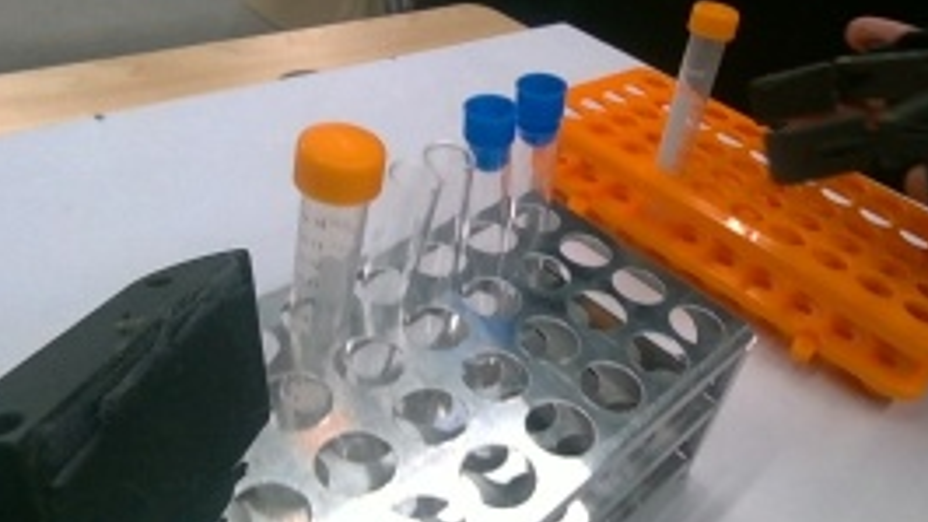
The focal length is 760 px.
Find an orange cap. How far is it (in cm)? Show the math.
Position in the image: (341, 152)
Edges: (295, 164), (383, 164)
Size in the image = 383 - 295 = 88 px
True size ≈ 2.0 cm
Depth = focal length × true size / size in the image = 760 × 2.0 / 88 = 17.3 cm
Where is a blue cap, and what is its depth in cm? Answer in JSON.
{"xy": [488, 110], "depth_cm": 22.6}
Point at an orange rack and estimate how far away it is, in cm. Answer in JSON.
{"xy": [817, 253], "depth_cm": 35.6}
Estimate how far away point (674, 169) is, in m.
0.379
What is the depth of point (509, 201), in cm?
24.9
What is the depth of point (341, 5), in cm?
189.9
